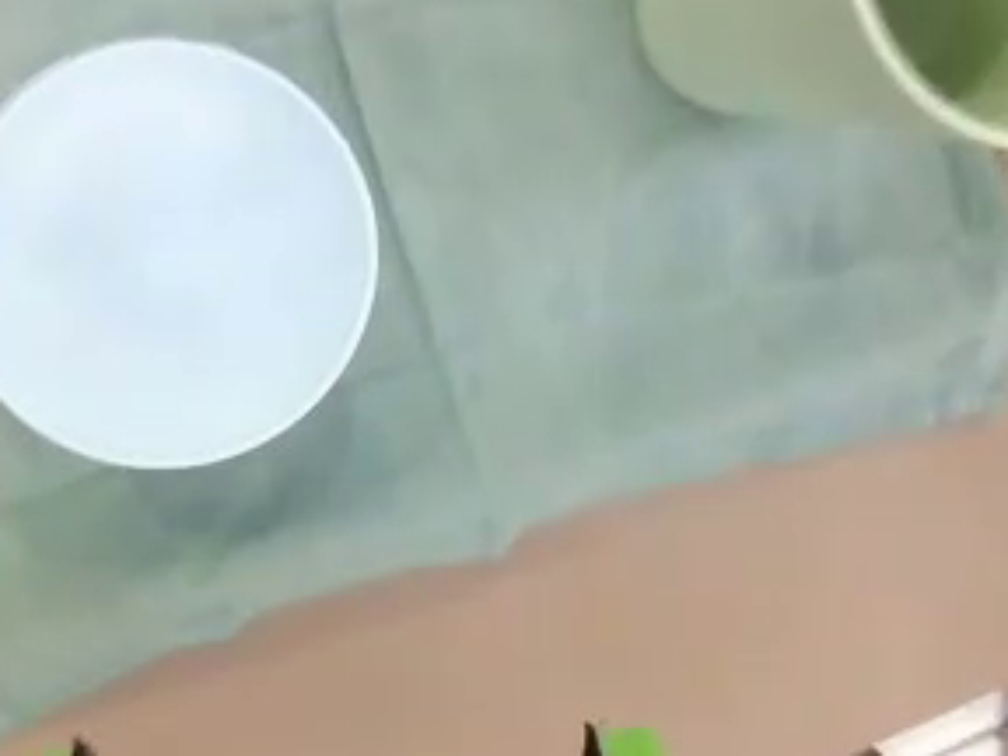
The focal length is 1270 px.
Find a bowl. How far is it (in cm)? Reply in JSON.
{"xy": [162, 211], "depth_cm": 34.9}
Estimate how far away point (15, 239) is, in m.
0.341
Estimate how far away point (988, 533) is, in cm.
45.1
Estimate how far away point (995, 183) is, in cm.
39.3
